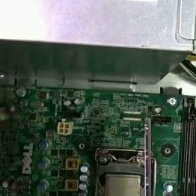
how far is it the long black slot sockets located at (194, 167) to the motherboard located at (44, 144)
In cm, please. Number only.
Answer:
13.0
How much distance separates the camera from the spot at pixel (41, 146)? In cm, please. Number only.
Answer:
25.6
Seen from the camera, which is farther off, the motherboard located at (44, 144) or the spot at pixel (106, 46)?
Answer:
motherboard located at (44, 144)
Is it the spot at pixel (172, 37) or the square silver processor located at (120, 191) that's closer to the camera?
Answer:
spot at pixel (172, 37)
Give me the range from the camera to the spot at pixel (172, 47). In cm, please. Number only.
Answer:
11.8
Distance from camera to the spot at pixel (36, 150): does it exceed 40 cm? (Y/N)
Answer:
N
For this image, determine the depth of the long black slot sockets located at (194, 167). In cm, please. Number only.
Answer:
24.9
